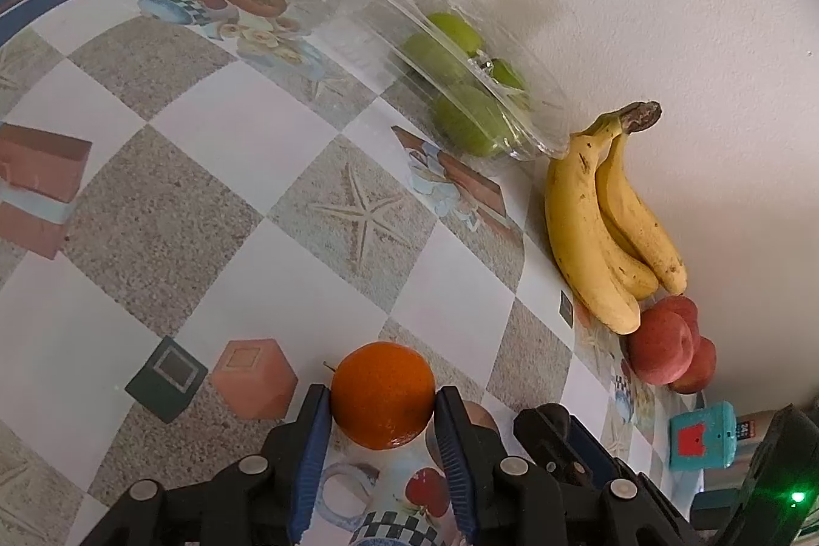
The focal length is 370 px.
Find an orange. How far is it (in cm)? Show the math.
Pixel: (384, 388)
Edge pixels: (383, 341), (383, 449)
Apparent size = 449 - 341 = 108 px
Actual size ≈ 3.4 cm
Depth = focal length * actual size / apparent size = 370 * 3.4 / 108 = 11.6 cm
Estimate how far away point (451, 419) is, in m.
0.095
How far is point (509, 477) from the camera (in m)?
0.069
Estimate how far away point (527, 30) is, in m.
0.243
